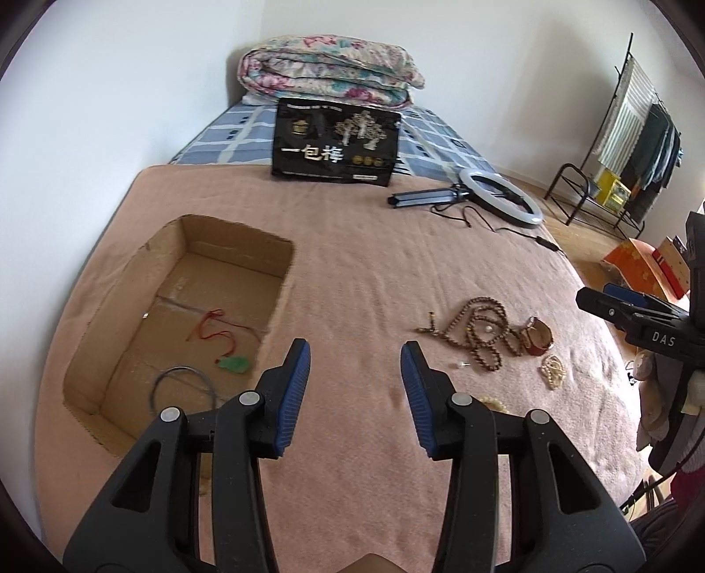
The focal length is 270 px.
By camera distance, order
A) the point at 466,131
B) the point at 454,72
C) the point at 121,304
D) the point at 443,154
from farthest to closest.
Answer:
1. the point at 466,131
2. the point at 454,72
3. the point at 443,154
4. the point at 121,304

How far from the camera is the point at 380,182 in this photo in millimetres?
514

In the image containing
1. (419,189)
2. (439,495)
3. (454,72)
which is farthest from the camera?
(454,72)

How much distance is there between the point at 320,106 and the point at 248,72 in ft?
2.180

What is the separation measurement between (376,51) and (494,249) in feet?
2.904

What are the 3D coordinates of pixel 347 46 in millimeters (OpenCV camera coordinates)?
(-21, -867, 745)

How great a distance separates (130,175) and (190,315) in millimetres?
380

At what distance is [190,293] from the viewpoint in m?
0.276

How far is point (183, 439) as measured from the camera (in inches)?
2.25

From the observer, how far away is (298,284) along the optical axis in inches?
12.83

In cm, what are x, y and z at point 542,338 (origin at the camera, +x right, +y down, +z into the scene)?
(28.6, 9.2, 33.1)

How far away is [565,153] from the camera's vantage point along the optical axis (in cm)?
154.9

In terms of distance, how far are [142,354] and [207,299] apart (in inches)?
3.99

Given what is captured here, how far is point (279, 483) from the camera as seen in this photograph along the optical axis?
0.178 meters

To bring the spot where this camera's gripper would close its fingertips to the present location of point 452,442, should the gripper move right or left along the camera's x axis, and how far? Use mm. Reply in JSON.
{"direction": "right", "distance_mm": 26}

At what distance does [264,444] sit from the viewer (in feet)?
0.202

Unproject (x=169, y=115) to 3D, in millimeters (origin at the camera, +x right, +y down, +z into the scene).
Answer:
(-452, -401, 467)

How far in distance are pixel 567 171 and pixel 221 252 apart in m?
2.345

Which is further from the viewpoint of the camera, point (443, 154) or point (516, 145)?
point (516, 145)

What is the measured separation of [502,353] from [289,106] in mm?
510

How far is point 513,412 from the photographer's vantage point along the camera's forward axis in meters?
0.251

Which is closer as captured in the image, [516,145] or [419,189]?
[419,189]

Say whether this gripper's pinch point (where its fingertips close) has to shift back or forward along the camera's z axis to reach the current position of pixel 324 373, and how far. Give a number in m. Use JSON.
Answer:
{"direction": "forward", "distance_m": 0.126}

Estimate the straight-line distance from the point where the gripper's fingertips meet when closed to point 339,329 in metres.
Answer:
0.166

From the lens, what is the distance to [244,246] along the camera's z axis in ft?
0.980

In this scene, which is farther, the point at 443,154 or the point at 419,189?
the point at 443,154

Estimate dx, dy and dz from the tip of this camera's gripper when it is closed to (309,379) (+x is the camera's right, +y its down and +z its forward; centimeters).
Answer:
(-4.2, 6.4, 12.1)
